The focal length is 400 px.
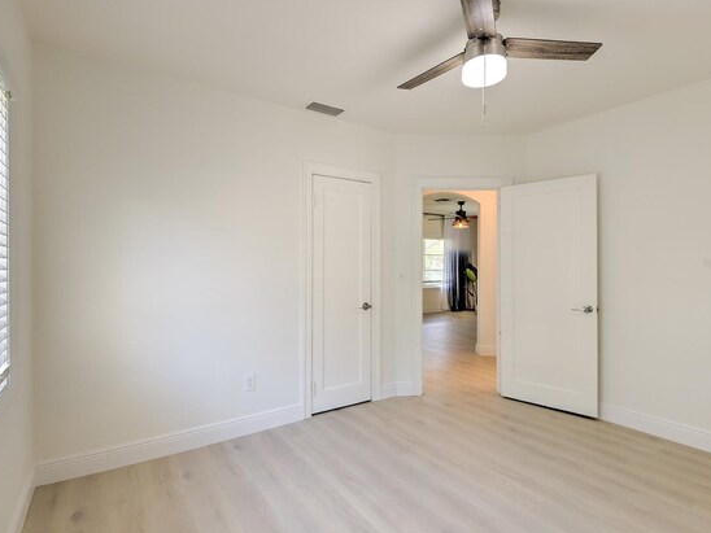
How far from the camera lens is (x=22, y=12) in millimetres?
1955

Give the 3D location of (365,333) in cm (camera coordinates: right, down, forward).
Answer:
(8, 63, 376)

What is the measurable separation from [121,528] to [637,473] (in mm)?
2981

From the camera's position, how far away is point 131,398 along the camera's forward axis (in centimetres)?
252

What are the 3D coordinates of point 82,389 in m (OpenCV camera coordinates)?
(-1.65, 0.75, 2.36)

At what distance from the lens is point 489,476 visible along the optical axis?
2.51m

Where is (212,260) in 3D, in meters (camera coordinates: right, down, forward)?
(-1.04, -0.05, 2.85)

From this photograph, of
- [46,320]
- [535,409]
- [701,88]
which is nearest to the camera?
[46,320]

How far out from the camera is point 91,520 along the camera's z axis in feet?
6.46

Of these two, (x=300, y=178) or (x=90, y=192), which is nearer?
(x=90, y=192)

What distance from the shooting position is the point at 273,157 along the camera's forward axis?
3.15 metres

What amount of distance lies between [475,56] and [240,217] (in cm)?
190

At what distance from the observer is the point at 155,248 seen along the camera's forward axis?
2606 millimetres

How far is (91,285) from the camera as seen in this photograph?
2.39 meters

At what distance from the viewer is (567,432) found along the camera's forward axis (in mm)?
3229

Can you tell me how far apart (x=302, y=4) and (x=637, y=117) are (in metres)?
2.84

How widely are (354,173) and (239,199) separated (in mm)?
1149

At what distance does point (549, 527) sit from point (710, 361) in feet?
6.25

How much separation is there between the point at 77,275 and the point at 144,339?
1.85 feet

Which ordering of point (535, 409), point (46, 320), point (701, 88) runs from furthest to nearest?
1. point (535, 409)
2. point (701, 88)
3. point (46, 320)

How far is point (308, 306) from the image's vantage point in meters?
3.36

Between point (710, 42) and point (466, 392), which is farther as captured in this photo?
point (466, 392)
